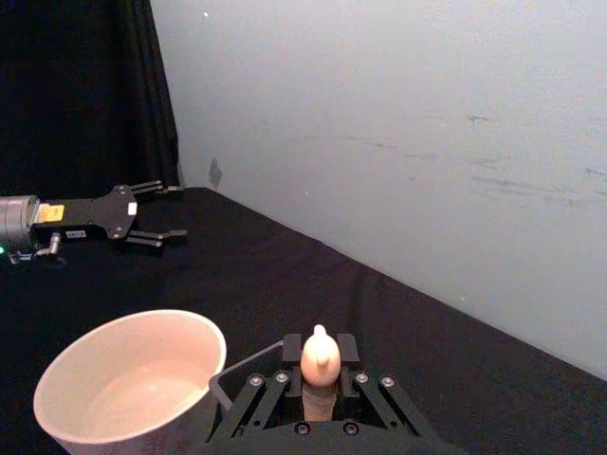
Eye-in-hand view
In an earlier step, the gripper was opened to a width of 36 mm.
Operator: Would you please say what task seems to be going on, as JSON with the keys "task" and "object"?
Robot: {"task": "holding an object in the gripper, perhaps to move it", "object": "pale, rounded item with a small tip"}
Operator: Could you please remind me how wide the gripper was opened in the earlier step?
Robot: The gripper was opened to 36 mm.
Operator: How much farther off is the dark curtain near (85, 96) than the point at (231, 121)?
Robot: Roughly 131 millimetres
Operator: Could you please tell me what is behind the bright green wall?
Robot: The wall is actually pale grey.
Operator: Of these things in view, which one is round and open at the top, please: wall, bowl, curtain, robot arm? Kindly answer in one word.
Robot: Bowl
